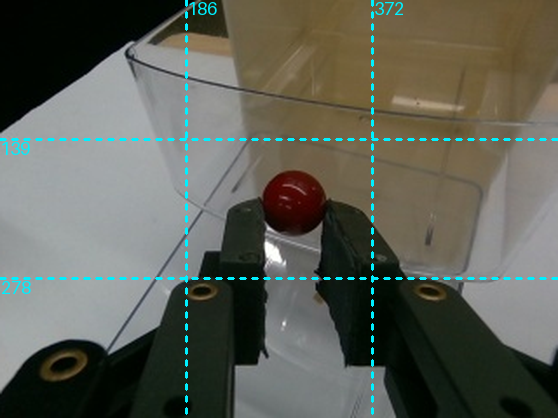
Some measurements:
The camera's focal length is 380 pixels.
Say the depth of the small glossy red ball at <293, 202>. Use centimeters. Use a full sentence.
The camera is separated from the small glossy red ball at <293, 202> by 10.7 cm.
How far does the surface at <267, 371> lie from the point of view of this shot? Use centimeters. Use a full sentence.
From the viewpoint of this photo, the surface at <267, 371> is 20.7 cm away.
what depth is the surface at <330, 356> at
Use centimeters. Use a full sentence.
From where the picture was taken, the surface at <330, 356> is about 21.0 cm away.
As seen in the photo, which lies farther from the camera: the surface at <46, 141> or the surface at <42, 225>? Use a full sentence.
Of the surface at <46, 141> and the surface at <42, 225>, the one farther from the camera is the surface at <46, 141>.
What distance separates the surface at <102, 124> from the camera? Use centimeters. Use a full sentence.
The z-distance from the camera to the surface at <102, 124> is 38.6 cm.
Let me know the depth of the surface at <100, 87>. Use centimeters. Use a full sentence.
From where the picture was taken, the surface at <100, 87> is about 43.9 cm away.
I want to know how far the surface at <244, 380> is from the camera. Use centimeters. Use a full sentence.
In camera coordinates, the surface at <244, 380> has a depth of 20.4 cm.
